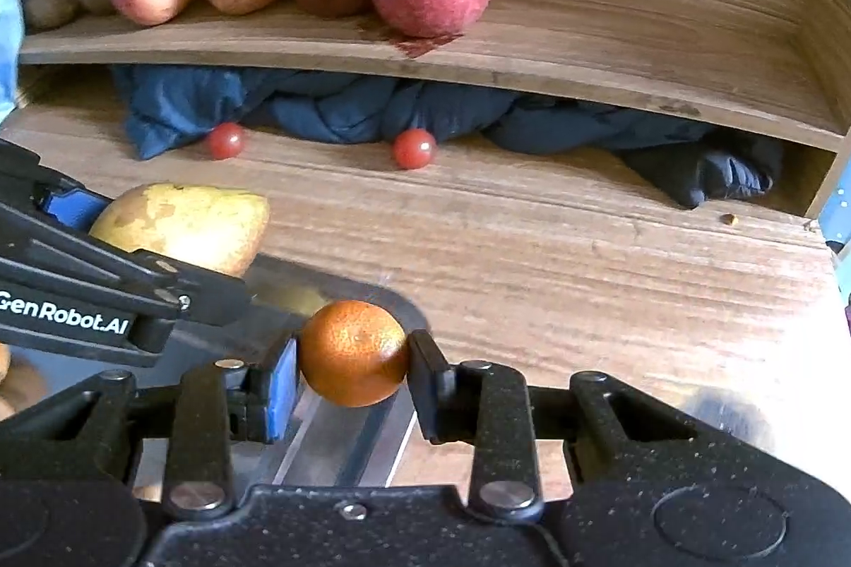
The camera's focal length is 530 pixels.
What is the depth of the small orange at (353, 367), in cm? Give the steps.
Real size: about 2.8 cm
Endpoints: (353, 300), (353, 407)
Size in pixels = 407 - 300 = 107 px
Distance from the camera = focal length * real size / size in pixels = 530 * 2.8 / 107 = 13.9 cm
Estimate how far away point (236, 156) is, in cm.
35.1
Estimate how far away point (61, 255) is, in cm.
11.7
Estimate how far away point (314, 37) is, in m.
0.318
